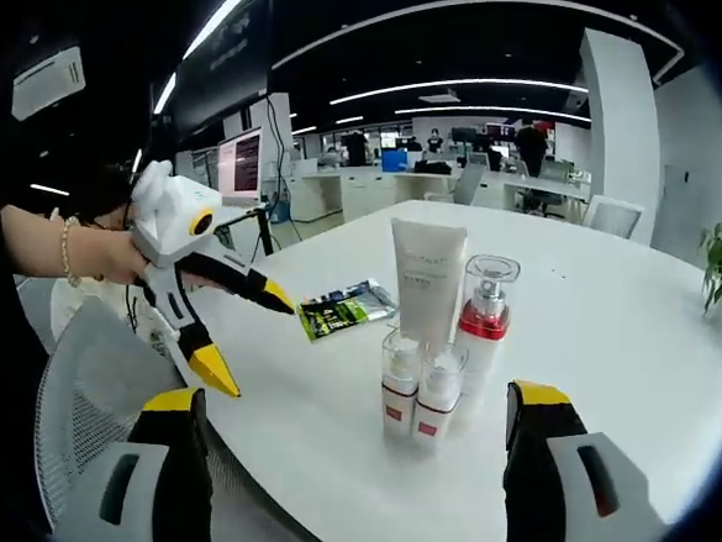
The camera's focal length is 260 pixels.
1. Distance between the red-collared pump bottle seen at (x=484, y=311) and the white tube seen at (x=427, y=282) please
Use millimeters. Roughly is fine. Format: JSON
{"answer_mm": 51}
2. State how much farther from the camera pixel (x=284, y=232) is than the white tube seen at (x=427, y=282). Use millimeters. Roughly is fine. Format: JSON
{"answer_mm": 3302}
3. Is the red-collared pump bottle seen at (x=484, y=311) out past 370 millimetres from the camera? Format: JSON
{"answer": false}
4. For this photo, is pixel (x=341, y=122) or pixel (x=448, y=289) closer to the camera? Format: JSON
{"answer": "pixel (x=448, y=289)"}
5. Say whether pixel (x=530, y=309) sits closer to the lens than pixel (x=272, y=161) does. Format: JSON
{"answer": true}
6. Pixel (x=140, y=324) — depth in millimeters? Roughly is fine. Format: JSON
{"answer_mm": 481}
7. What depth would a depth sensor at the camera report for pixel (x=525, y=391) in millimeters? Roughly is fine. Format: JSON
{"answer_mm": 78}
